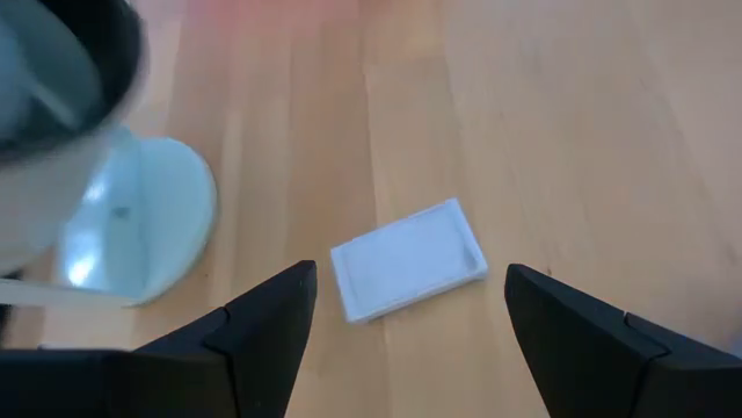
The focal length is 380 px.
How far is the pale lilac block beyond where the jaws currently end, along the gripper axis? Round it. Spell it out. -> five centimetres
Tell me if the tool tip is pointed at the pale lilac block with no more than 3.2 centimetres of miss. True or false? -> true
